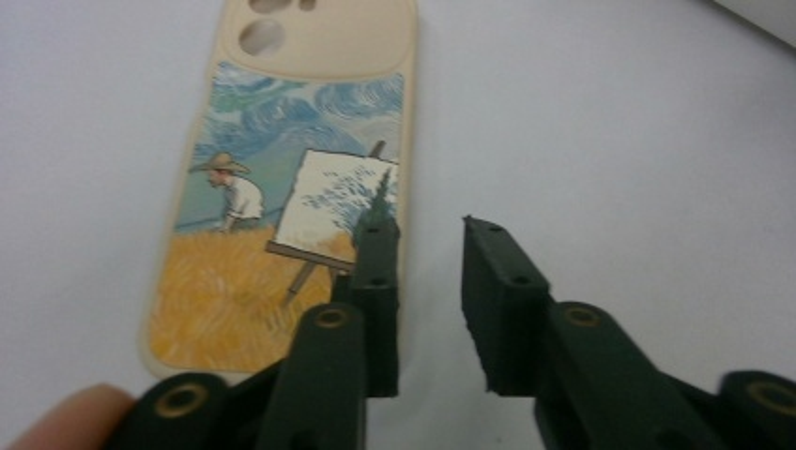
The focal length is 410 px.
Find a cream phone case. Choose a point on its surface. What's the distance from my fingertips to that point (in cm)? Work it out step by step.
Where the fingertips would meet: at (432, 252), depth ≈ 11.4 cm
Cream phone case: at (297, 152), depth ≈ 15.0 cm
Forward = object depth − fingertip depth = 15.0 − 11.4 = 3.6 cm
Right of the fingertips ≈ -4.7 cm
Down from the fingertips ≈ -3.4 cm
Straight-line distance = √(forward² + right² + down²) = √(3.6² + (-4.7)² + (-3.4)²) = 6.8 cm
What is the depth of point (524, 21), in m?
0.194
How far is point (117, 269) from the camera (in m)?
0.142
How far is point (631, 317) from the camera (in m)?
0.145
